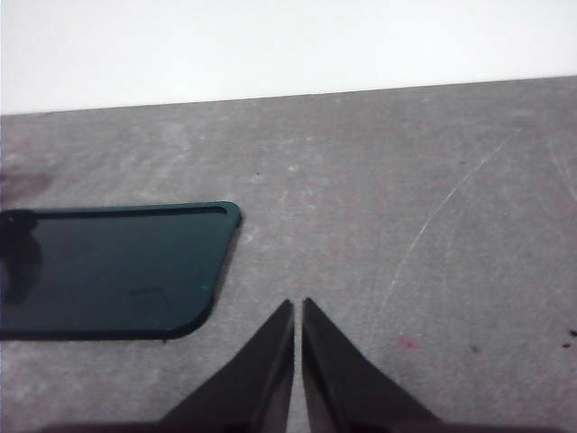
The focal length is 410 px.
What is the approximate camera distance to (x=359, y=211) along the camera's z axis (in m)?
0.380

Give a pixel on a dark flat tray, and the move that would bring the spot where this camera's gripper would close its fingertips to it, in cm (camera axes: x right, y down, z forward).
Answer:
(107, 270), offset (-15.5, 1.6, 21.2)

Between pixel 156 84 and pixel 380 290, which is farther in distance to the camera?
pixel 156 84

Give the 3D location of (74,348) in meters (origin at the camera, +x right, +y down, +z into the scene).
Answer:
(-0.148, 0.089, 0.272)

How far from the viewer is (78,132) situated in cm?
63.9

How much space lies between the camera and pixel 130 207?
16.29 inches

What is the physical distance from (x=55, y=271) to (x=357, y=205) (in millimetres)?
270

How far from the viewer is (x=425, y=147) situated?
18.96 inches

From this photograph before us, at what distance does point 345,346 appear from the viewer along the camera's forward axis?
9.1 centimetres

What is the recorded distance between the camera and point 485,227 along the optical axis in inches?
13.46

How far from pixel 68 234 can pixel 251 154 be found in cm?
22.2

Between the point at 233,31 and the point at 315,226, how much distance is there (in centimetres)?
43.4

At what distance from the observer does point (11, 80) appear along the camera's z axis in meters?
0.721

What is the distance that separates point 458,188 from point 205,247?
0.248m

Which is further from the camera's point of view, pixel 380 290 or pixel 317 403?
pixel 380 290

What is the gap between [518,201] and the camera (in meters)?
0.369

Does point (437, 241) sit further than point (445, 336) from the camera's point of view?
Yes

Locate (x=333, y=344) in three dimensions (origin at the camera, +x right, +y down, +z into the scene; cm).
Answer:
(0.8, 2.9, 9.2)
